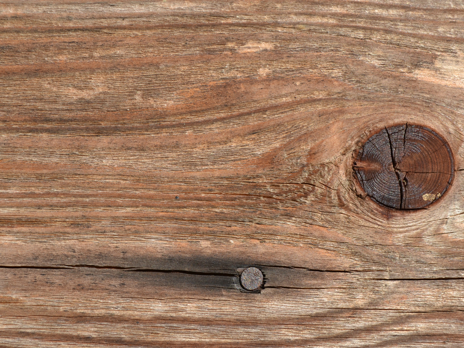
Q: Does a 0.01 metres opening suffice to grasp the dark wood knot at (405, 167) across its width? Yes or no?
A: No
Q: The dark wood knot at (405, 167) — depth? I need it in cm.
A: 13.3
